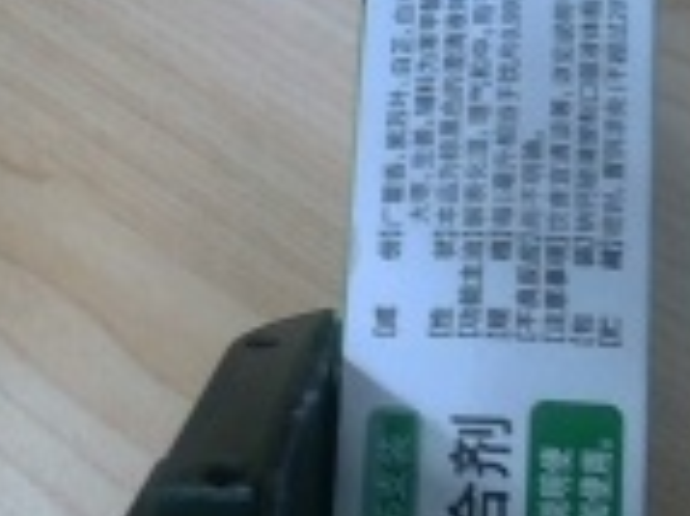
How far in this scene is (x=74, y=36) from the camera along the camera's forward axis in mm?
206

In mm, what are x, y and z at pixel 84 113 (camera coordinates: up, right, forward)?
(26, -48, 203)

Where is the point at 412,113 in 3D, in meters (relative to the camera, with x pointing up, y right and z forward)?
(0.012, 0.006, 0.087)

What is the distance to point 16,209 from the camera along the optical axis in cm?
20.0

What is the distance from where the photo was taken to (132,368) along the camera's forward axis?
0.19 m

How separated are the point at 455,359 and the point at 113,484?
0.393 ft

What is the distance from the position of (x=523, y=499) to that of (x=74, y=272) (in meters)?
0.13

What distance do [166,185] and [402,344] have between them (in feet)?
0.40

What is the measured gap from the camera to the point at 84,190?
199 mm

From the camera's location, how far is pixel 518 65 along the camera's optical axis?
0.09 meters

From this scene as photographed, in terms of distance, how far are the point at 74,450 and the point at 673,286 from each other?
0.360 feet

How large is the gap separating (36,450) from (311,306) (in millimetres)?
55

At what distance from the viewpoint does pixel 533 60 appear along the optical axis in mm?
87

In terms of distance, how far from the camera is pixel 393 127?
8.7 centimetres

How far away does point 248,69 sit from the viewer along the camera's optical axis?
0.20 metres

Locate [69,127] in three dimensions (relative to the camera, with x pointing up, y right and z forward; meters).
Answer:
(0.024, -0.050, 0.202)

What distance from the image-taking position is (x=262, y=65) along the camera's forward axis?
0.20 m
